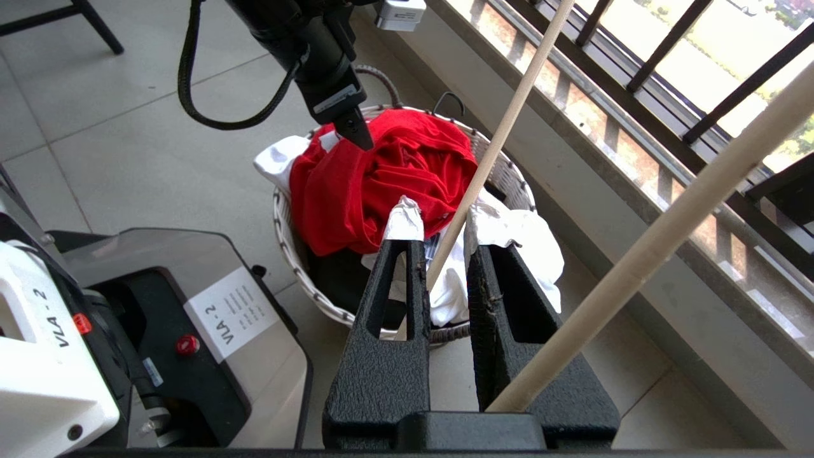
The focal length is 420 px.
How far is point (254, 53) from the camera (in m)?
1.093
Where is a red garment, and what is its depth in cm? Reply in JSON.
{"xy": [348, 182], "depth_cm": 48.5}
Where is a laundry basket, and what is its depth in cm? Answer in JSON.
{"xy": [507, 183], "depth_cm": 62.8}
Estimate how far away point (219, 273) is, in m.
0.596
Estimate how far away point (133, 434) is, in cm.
44.2
